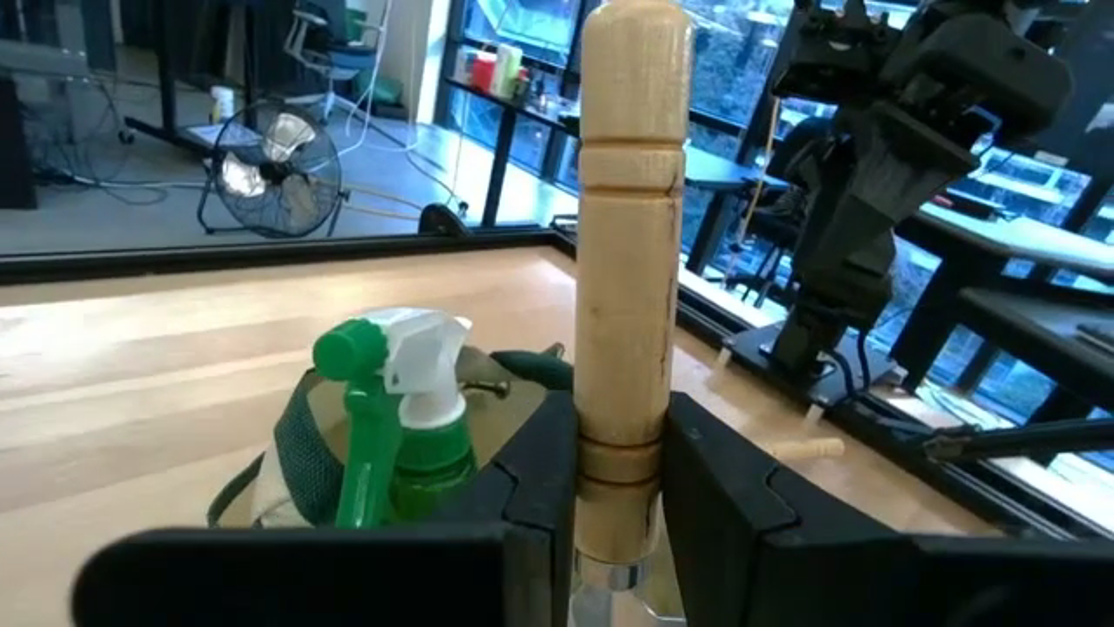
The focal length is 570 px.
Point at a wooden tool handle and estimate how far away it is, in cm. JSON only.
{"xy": [636, 63], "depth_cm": 7.9}
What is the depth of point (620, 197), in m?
0.085
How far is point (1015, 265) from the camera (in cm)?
94.1
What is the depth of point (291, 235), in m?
2.514
